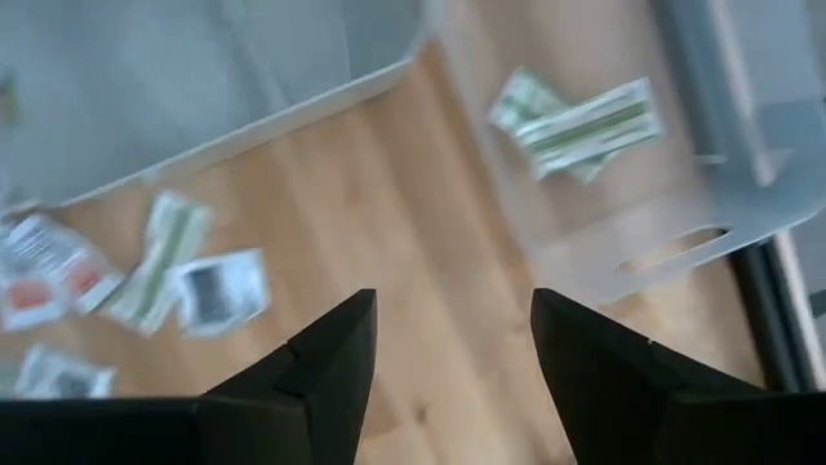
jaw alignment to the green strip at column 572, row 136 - Right by 7.9 cm, then up by 2.2 cm.
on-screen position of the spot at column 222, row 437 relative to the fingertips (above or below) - Below.
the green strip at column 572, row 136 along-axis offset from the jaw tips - 15.8 cm.
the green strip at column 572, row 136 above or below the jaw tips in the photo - Above.
